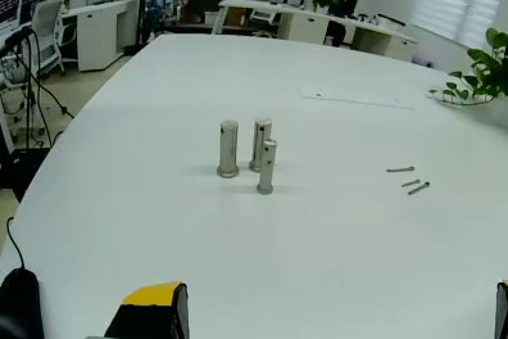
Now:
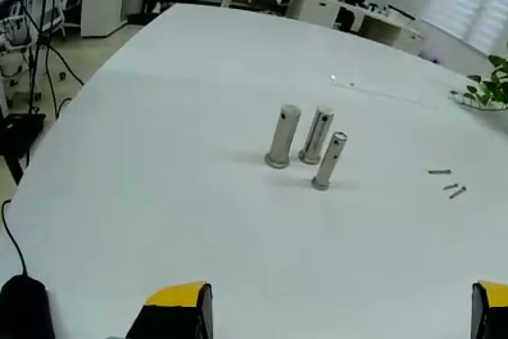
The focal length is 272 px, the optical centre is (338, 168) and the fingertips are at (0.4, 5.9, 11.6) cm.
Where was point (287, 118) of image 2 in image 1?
[226, 132]
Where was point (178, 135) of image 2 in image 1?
[150, 154]
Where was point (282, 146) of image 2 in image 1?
[227, 158]
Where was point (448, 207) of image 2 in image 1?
[406, 204]
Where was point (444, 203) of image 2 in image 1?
[402, 200]
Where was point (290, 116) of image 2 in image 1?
[228, 130]
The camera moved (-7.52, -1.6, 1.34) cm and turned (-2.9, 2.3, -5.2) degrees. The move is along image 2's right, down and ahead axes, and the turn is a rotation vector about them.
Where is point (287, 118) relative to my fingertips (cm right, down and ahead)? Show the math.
Match in image 1: (226, 132)
Lens distortion: too large to triangulate
Estimated depth ~ 25.1 cm
Right of the camera = (x - centre x) * depth / focal length = (287 - 338) * 25.1 / 272 = -4.7 cm
Down from the camera = (y - centre y) * depth / focal length = (118 - 168) * 25.1 / 272 = -4.6 cm
From the fingertips = (right, down, depth) - fingertips = (-4.7, -4.6, 25.1) - (0.4, 5.9, 11.6) = (-5.1, -10.5, 13.5) cm
Between the fingers? no
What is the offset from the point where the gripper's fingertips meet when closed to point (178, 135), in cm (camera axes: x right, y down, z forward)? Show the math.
Match in image 1: (150, 154)
Lens distortion: too large to triangulate
Estimated depth ~ 26.1 cm
Right of the camera ~ -17.5 cm
Down from the camera ~ -3.7 cm
From the fingertips = (right, down, depth) - fingertips = (-17.5, -3.7, 26.1) - (0.4, 5.9, 11.6) = (-17.9, -9.6, 14.5) cm
Between the fingers? no
